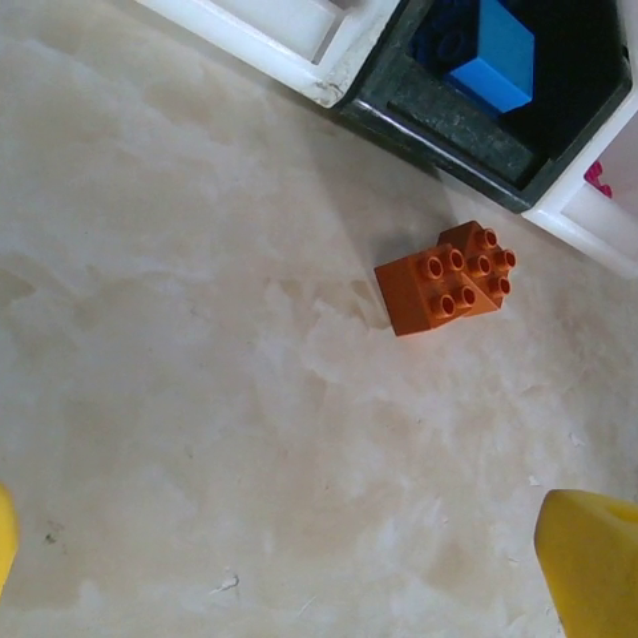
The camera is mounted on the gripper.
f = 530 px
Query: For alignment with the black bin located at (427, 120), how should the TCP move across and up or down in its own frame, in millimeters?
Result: It's 59 millimeters right and 54 millimeters up in the gripper's frame.
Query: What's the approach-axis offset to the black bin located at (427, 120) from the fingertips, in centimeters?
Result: Approximately 15.0 centimeters.
